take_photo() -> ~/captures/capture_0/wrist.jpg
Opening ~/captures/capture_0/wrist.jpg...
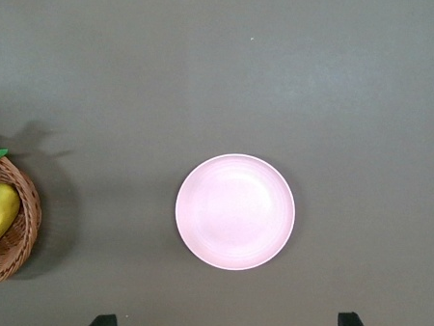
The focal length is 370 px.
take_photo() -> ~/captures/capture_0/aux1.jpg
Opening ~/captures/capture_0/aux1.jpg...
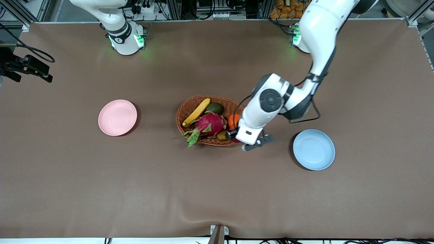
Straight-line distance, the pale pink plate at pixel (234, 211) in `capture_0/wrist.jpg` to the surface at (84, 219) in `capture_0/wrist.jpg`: 0.261 meters.
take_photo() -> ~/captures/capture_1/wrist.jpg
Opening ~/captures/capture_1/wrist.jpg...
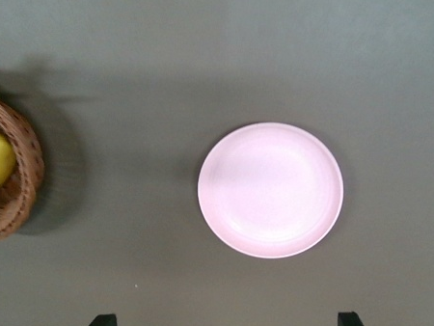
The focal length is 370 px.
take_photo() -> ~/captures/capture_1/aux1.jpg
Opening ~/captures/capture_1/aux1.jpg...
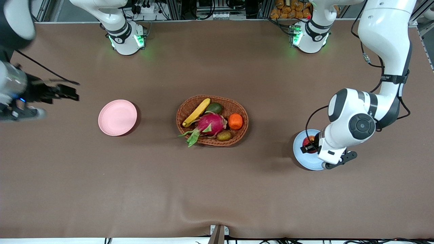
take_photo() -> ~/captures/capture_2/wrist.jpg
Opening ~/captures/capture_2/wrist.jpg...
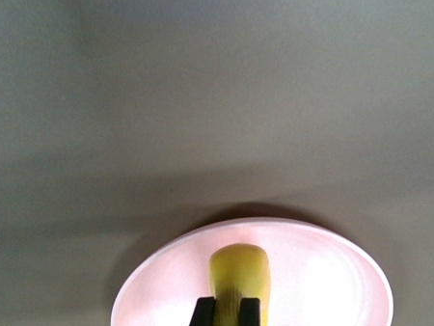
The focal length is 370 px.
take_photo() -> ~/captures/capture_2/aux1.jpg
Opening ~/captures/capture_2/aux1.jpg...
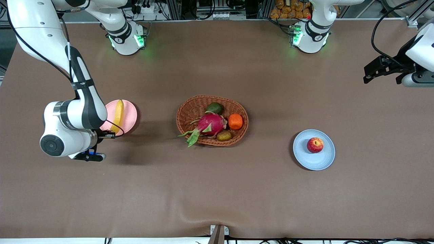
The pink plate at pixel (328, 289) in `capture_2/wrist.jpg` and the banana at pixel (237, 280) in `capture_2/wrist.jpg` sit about 0.114 meters from each other.
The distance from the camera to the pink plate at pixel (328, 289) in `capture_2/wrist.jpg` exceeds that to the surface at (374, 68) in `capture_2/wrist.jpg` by 0.060 meters.
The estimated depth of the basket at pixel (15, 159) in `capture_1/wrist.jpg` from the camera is 0.530 meters.
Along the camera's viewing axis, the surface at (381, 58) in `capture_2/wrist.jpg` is 0.192 meters out.
